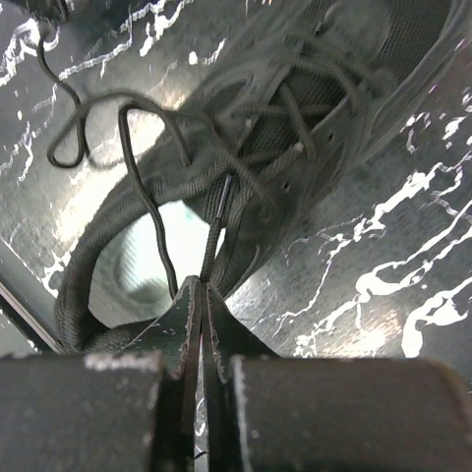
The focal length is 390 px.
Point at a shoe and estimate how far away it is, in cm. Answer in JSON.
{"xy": [321, 79], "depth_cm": 16.3}
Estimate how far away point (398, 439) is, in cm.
3.0
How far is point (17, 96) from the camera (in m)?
0.276
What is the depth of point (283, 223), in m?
0.162
